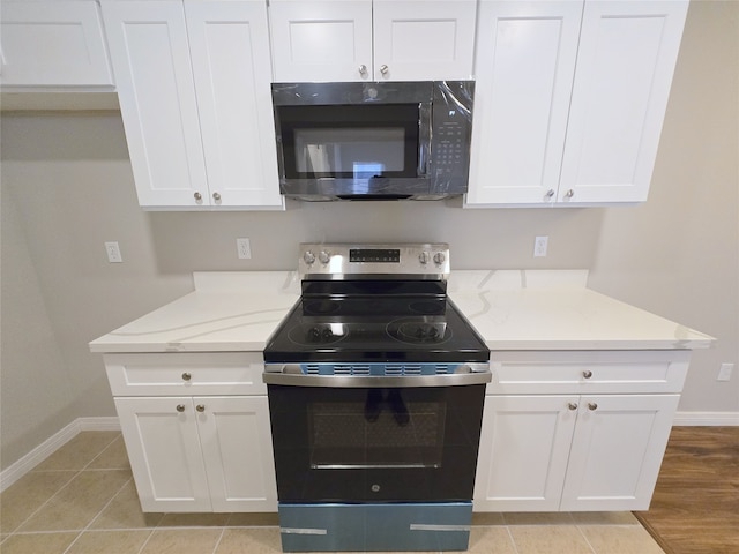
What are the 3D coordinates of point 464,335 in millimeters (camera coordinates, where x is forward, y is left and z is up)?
(1169, -362, -222)

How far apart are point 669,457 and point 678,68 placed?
2081mm

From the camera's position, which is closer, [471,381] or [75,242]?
[471,381]

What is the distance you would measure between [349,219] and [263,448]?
112 cm

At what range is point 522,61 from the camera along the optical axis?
1.19 metres

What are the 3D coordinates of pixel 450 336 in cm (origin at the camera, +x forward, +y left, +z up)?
(116, -31, -22)

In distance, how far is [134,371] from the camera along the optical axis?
1.17 metres

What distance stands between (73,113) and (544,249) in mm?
2549

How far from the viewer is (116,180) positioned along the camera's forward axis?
1.64m

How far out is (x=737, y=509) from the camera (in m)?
1.47

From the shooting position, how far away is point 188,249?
1714mm

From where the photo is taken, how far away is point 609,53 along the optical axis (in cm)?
117

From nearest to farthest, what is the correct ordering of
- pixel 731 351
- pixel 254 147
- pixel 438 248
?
1. pixel 254 147
2. pixel 438 248
3. pixel 731 351

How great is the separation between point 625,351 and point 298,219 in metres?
1.54

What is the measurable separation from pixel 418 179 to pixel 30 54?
1560 mm

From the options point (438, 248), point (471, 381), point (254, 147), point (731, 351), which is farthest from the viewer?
point (731, 351)

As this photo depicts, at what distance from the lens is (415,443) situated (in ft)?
3.80

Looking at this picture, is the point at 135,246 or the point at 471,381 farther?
the point at 135,246

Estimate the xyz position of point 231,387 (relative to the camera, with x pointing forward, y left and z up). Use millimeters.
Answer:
(1180, 530, -423)

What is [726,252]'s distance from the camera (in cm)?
170

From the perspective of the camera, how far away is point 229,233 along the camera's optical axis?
1682mm

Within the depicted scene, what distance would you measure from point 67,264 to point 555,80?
2599 millimetres

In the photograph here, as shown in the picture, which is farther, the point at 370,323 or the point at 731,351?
the point at 731,351
